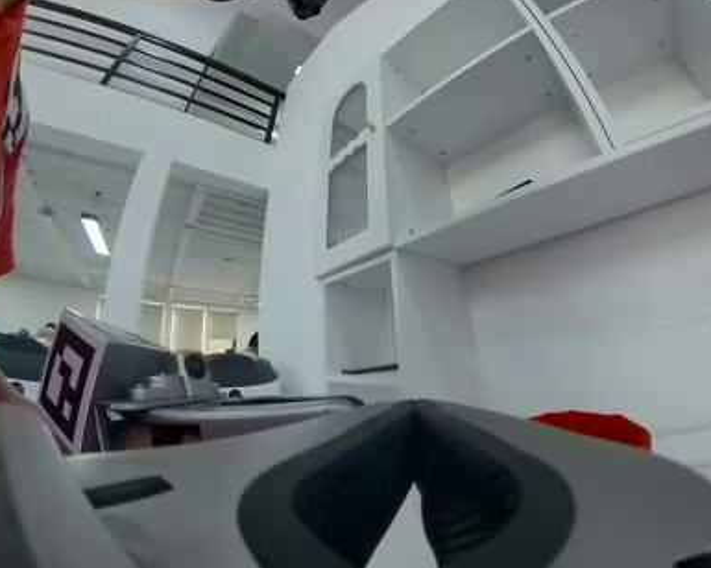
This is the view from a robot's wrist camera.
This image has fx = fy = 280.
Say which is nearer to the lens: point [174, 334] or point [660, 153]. Point [660, 153]
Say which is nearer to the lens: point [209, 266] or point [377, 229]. Point [377, 229]
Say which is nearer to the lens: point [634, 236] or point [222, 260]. Point [634, 236]
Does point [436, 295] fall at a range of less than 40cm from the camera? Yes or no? No
